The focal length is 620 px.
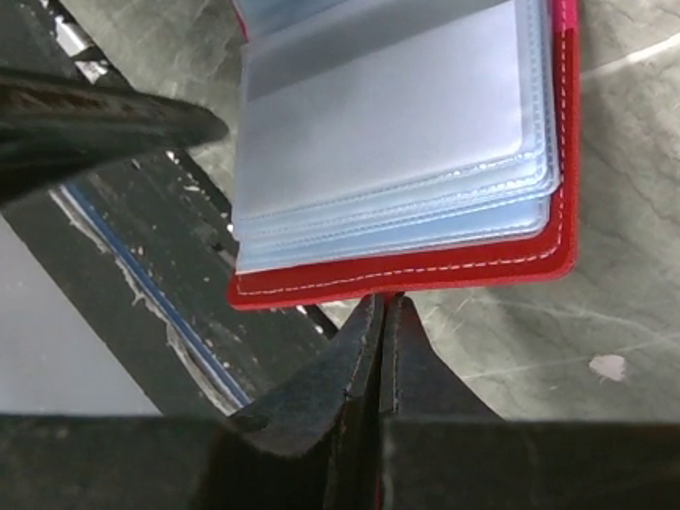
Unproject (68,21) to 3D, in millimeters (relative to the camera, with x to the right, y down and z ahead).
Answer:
(-105, -91, 249)

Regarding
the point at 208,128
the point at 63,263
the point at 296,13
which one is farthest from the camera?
the point at 63,263

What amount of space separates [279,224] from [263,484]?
0.400 ft

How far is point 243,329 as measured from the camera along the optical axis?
254 mm

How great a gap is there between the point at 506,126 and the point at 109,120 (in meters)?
0.079

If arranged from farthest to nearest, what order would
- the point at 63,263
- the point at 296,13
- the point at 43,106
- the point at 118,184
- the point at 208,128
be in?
the point at 63,263
the point at 118,184
the point at 296,13
the point at 208,128
the point at 43,106

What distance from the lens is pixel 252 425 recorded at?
2.99 inches

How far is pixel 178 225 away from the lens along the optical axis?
25.3cm

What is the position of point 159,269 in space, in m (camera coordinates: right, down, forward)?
(-0.075, 0.006, 0.269)

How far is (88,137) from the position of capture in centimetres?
13.0

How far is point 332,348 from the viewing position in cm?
10.9

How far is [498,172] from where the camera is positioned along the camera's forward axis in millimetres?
125

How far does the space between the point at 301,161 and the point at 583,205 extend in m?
0.075

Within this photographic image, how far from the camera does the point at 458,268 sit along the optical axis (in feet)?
0.425

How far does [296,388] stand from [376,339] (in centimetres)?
2.5

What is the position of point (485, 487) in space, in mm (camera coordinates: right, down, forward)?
(7, 12, 31)

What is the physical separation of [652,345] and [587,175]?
50 mm

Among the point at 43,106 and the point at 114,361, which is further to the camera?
the point at 114,361

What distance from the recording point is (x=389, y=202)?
14.2cm

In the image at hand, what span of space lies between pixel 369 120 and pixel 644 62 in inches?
2.63

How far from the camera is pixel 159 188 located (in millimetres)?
251

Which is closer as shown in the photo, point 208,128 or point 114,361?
point 208,128

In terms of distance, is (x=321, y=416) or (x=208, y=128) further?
(x=208, y=128)
